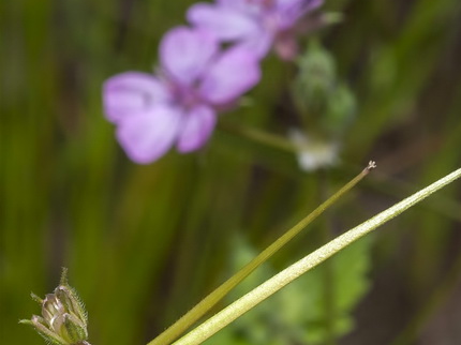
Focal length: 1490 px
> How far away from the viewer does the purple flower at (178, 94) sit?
132 mm.
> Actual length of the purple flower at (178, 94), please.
14 mm.
